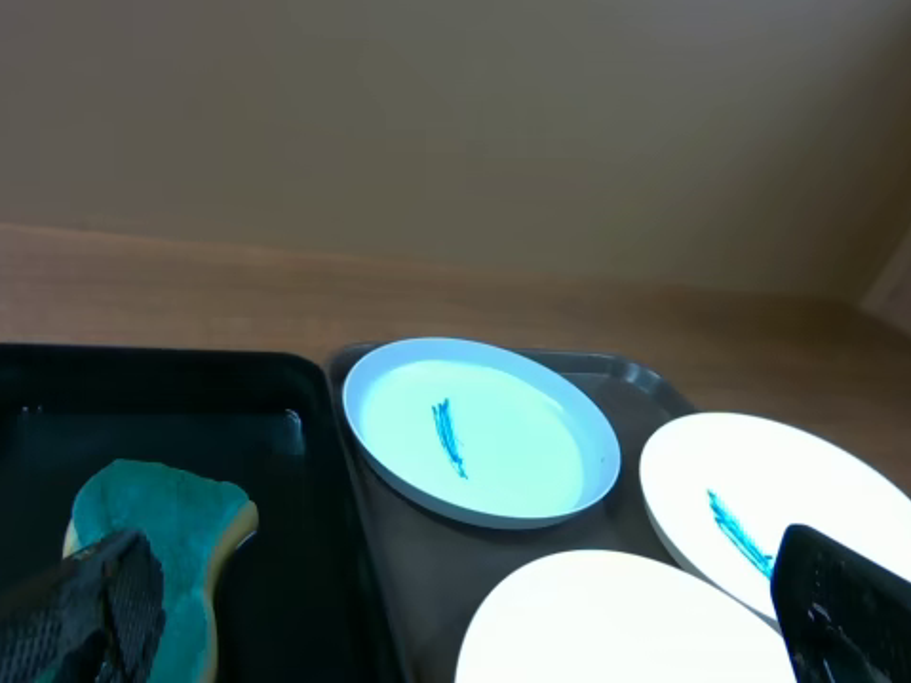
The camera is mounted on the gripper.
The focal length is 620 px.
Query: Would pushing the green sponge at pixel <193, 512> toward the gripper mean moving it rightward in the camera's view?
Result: yes
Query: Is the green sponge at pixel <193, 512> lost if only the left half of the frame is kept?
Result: no
